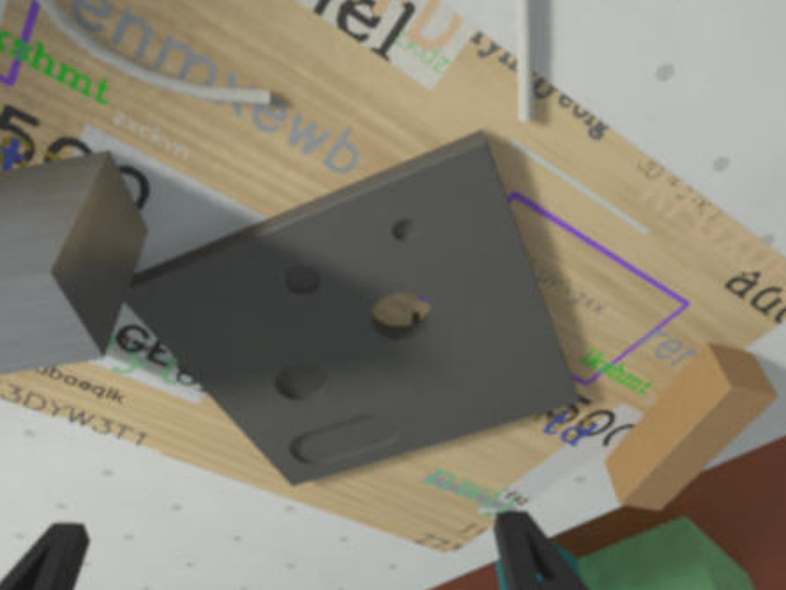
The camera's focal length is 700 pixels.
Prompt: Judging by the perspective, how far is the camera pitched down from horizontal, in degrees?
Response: 50 deg

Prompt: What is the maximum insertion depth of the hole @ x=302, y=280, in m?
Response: 0.004 m

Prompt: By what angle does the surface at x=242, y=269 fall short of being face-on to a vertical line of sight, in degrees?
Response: 0 deg

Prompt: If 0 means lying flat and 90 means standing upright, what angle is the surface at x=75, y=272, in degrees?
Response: 90 deg

